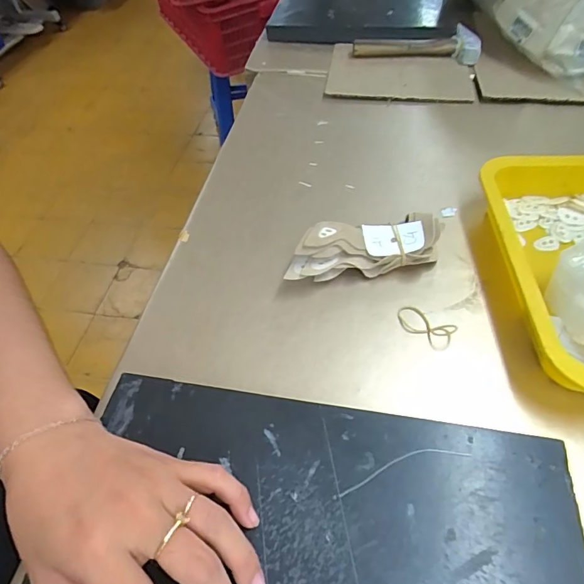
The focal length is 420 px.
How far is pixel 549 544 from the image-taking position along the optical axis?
23.3 cm

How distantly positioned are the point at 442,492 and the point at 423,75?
1.929ft

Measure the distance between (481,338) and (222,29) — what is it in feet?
3.829

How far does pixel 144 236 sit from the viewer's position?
147.9 cm

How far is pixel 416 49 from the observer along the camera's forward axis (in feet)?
2.112

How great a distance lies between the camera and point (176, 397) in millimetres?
303

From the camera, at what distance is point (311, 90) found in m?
0.619

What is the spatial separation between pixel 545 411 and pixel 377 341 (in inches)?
5.02

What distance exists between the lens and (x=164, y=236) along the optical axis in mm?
1472

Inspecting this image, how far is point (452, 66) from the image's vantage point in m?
0.641

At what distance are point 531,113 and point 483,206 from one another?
20.5cm

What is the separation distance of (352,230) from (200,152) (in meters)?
1.571

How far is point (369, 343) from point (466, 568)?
0.538ft

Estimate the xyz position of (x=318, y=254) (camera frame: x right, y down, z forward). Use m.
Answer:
(0.023, -0.033, 0.368)

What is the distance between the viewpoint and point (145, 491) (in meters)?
0.216

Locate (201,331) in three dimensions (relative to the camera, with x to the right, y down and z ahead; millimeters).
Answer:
(-77, 34, 363)

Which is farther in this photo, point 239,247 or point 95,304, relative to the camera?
point 95,304

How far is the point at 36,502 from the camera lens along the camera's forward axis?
0.209 metres

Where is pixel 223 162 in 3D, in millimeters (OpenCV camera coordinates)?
(-83, -157, 512)

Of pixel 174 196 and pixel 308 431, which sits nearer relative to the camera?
pixel 308 431

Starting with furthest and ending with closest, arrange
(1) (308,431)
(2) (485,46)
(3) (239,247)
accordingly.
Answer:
1. (2) (485,46)
2. (3) (239,247)
3. (1) (308,431)

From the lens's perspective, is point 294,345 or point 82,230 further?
point 82,230

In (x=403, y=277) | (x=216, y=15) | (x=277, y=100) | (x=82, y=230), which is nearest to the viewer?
(x=403, y=277)
